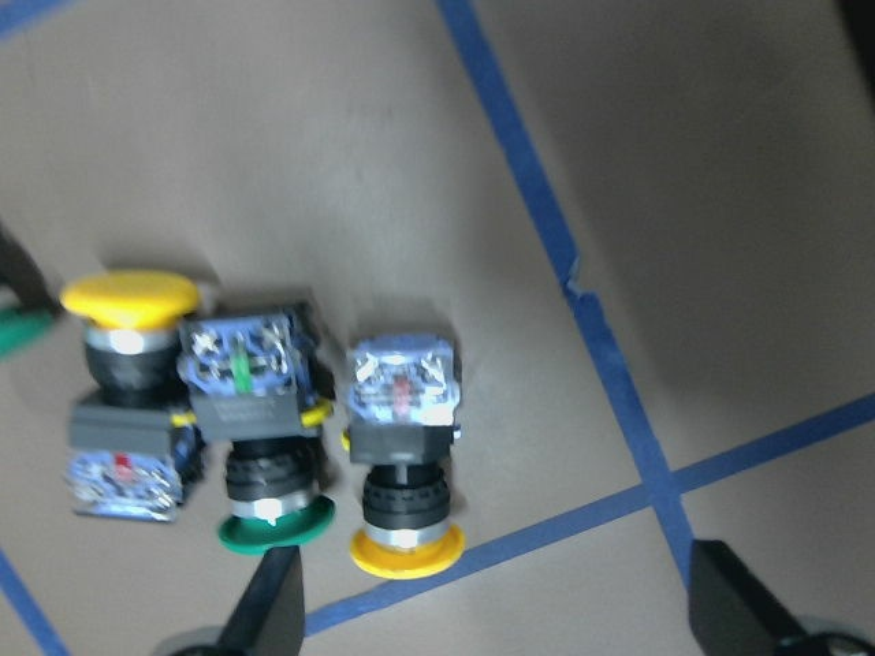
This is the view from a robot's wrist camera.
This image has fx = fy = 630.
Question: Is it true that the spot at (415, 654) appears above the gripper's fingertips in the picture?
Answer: No.

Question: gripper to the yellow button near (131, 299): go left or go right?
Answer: Left for the yellow button near (131, 299).

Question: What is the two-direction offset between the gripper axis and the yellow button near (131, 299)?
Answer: You'd move 0.105 meters left and 0.063 meters up.

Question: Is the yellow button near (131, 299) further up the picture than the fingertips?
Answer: Yes.

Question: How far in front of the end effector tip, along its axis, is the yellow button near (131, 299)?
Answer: Something like 0.036 meters.

